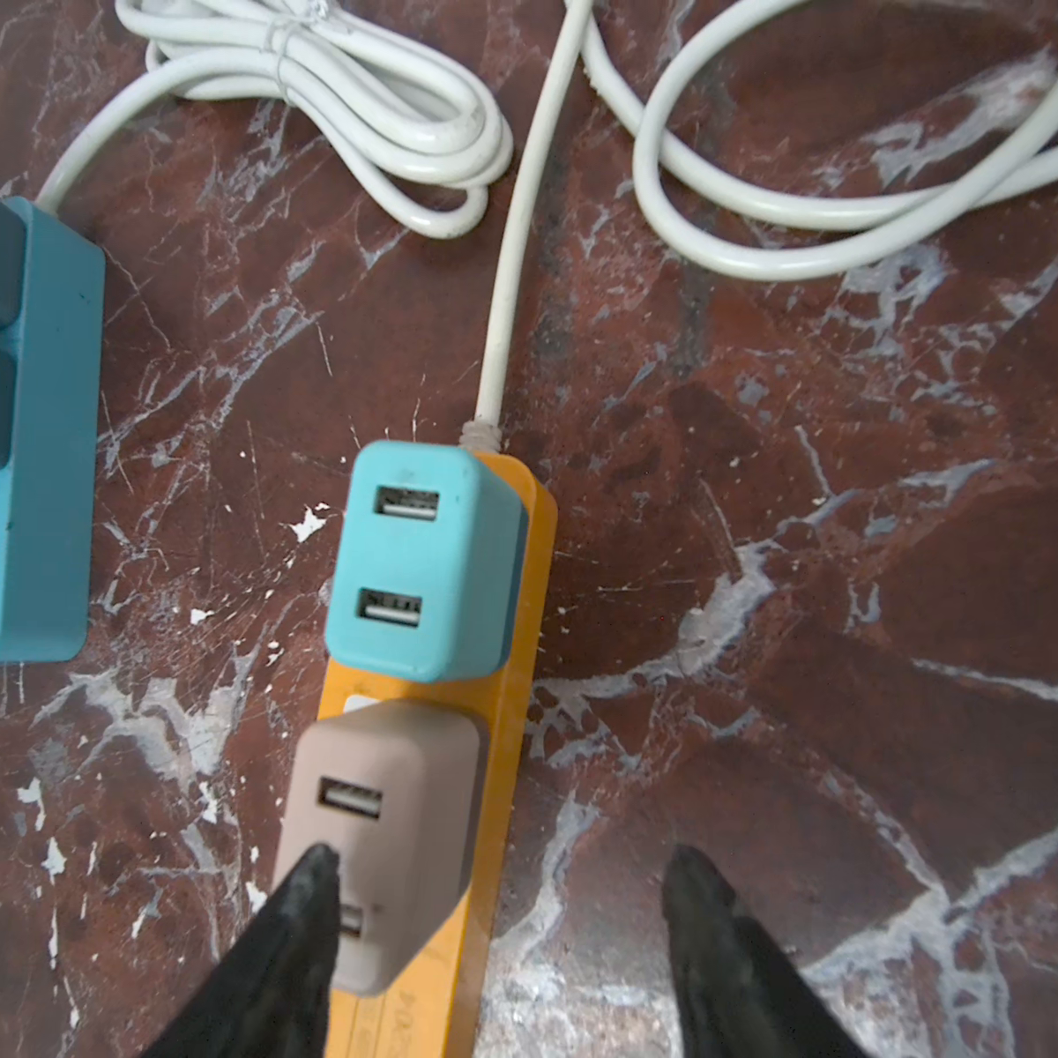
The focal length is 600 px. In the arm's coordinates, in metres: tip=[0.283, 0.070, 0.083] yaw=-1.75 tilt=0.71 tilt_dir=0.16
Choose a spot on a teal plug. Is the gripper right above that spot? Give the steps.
Teal plug: pixel (410, 557)
Spot straight below the gripper: (573, 783)
Offset right in the picture ≈ -0.017 m
Offset up in the picture ≈ 0.048 m
Picture right, in the arm's axes = (cos(yaw), sin(yaw)) = (cos(-1.75), sin(-1.75)) = (-0.178, -0.984)
Picture up, in the arm's axes = (-sin(yaw), cos(yaw)) = (0.984, -0.178)
Move = offset right × picture right + offset up × picture up = -0.017 × (-0.178, -0.984) + 0.048 × (0.984, -0.178) = (0.050, 0.008) m
Goal = tip + move = (0.283, 0.070) + (0.050, 0.008) = (0.333, 0.078) m
Distance to move = √(0.050² + 0.008²) = 0.051 m
Lined up (within 0.02 m)? 0.051 ≥ 0.02, so no
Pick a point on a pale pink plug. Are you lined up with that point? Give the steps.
Pale pink plug: pixel (384, 763)
Spot straight below the gripper: (573, 783)
Offset right in the picture ≈ -0.022 m
Offset up in the picture ≈ 0.014 m
Picture right, in the arm's axes = (cos(yaw), sin(yaw)) = (cos(-1.75), sin(-1.75)) = (-0.178, -0.984)
Picture up, in the arm's axes = (-sin(yaw), cos(yaw)) = (0.984, -0.178)
Move = offset right × picture right + offset up × picture up = -0.022 × (-0.178, -0.984) + 0.014 × (0.984, -0.178) = (0.018, 0.019) m
Goal = tip + move = (0.283, 0.070) + (0.018, 0.019) = (0.301, 0.089) m
Distance to move = √(0.018² + 0.019²) = 0.026 m
Lined up (within 0.02 m)? 0.026 ≥ 0.02, so no
